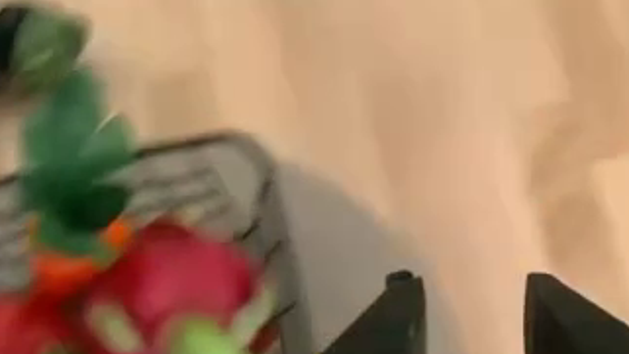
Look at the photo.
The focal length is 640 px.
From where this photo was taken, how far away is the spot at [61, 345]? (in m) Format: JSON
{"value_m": 0.326}
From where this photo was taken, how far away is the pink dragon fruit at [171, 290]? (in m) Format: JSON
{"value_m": 0.307}
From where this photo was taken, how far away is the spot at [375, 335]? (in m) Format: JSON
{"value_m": 0.078}
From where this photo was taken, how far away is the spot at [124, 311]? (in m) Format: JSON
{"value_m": 0.299}
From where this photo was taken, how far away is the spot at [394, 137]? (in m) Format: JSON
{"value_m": 0.425}
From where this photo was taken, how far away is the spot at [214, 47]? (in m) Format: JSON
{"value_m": 0.449}
